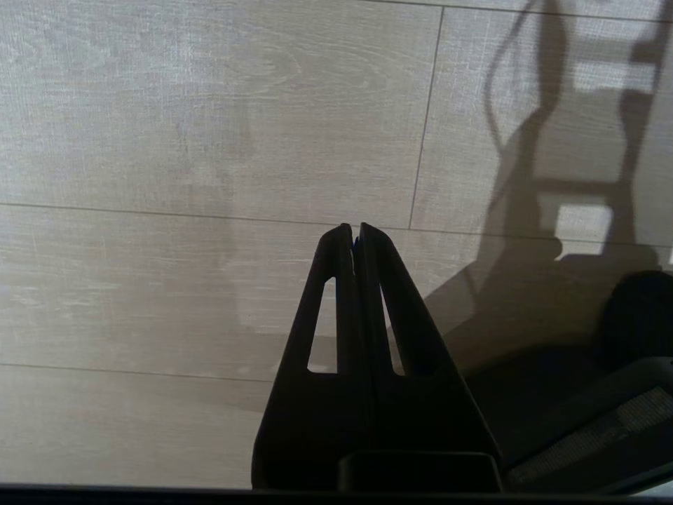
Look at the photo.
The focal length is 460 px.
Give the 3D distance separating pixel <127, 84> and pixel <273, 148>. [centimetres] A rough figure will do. About 14 cm
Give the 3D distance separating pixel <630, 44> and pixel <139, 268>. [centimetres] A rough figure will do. About 49 cm
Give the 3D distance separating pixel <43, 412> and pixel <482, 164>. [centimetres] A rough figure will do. About 58 cm
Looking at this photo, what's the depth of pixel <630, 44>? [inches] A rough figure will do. About 16 in
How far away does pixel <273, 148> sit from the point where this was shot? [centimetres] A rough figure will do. About 42 cm
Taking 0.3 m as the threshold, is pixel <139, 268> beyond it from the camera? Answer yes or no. Yes
